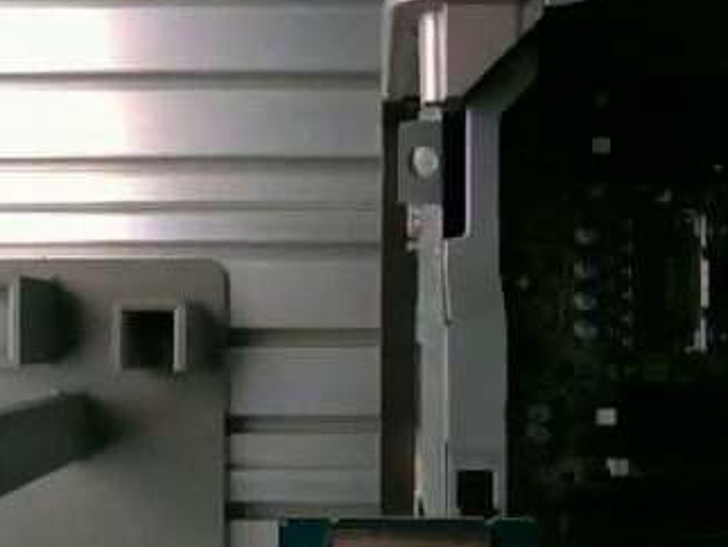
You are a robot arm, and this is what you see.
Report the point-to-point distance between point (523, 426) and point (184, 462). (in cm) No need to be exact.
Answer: 15 cm
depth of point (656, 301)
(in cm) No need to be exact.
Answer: 39 cm
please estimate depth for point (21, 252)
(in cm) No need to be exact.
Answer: 42 cm
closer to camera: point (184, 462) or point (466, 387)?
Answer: point (466, 387)
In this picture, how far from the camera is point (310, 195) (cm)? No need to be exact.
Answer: 42 cm
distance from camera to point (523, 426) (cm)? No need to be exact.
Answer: 39 cm
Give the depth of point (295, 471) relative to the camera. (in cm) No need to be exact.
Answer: 41 cm
